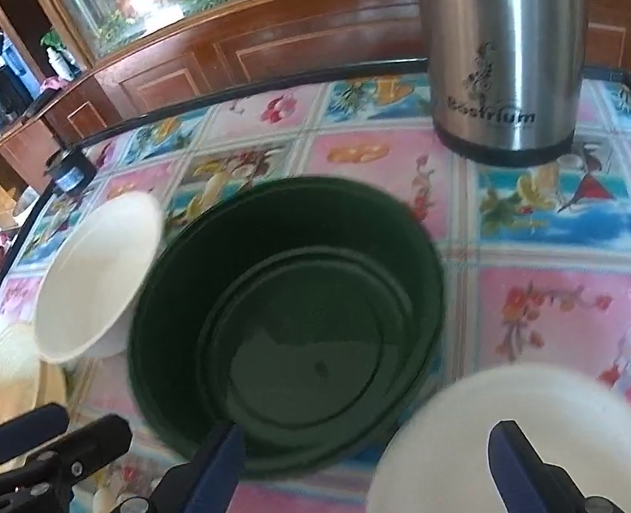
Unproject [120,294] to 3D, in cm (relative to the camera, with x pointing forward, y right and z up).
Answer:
(32.9, -17.4, -2.7)

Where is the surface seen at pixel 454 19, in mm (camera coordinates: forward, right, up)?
(227, 85, 162)

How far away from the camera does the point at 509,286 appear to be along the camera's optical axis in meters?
0.23

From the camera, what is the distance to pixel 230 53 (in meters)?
1.09

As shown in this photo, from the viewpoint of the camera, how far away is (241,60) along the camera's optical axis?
3.662 feet

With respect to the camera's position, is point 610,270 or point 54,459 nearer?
point 54,459

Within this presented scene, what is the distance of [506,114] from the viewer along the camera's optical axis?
9.83 inches

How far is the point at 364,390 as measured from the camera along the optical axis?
216 millimetres

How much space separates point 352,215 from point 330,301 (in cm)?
5.7

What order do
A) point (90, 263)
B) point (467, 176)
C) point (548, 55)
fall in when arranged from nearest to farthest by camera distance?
point (548, 55) < point (467, 176) < point (90, 263)

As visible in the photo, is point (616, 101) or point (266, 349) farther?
point (616, 101)

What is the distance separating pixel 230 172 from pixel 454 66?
0.739ft

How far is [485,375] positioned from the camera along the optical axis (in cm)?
15.6

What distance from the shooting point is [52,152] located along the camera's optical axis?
129.9 cm

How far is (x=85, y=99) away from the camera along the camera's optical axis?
48.26 inches

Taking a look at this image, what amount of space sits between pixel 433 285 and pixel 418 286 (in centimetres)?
2.6

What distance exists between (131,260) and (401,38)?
951 mm

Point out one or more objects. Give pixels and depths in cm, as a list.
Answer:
- steel thermos jug [502,17]: 20.3 cm
